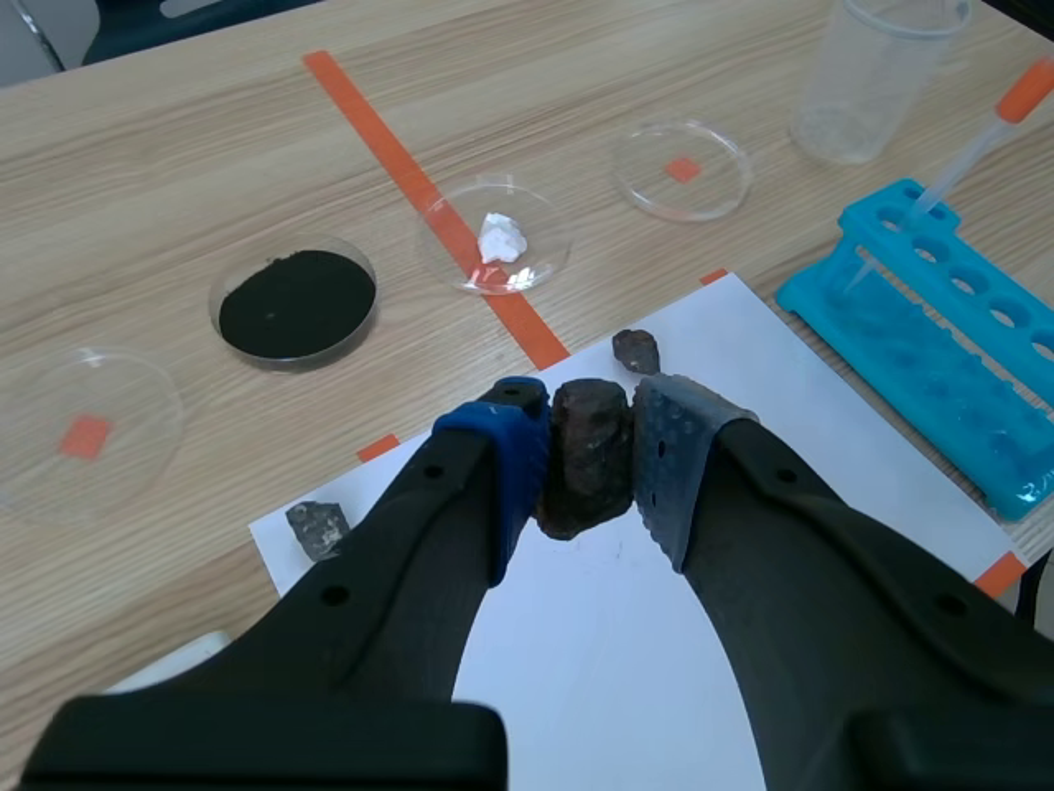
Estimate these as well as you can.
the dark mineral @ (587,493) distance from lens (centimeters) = 13.2
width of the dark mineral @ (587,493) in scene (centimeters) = 1.7
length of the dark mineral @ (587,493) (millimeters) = 33
